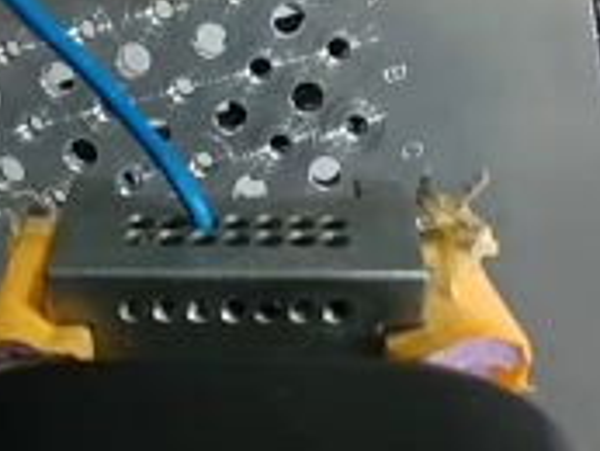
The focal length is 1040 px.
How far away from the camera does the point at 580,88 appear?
0.285 metres

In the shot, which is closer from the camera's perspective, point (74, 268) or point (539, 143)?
point (74, 268)

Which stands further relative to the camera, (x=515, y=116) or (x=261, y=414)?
(x=515, y=116)

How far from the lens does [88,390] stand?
0.089 metres

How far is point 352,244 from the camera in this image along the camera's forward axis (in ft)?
0.424

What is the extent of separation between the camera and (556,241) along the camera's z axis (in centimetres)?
29.5

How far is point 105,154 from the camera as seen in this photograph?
0.284 metres

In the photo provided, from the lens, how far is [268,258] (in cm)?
12.6

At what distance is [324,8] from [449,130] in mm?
47

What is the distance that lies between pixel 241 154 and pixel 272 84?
0.021 metres

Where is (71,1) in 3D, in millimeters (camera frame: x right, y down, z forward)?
(-61, -59, 273)

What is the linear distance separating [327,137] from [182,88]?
42 mm

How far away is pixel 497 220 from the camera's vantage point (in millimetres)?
293

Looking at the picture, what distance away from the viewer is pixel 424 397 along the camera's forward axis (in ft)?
0.295

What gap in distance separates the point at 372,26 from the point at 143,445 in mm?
210

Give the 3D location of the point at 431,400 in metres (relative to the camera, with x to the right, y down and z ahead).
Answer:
(0.011, 0.015, 0.090)
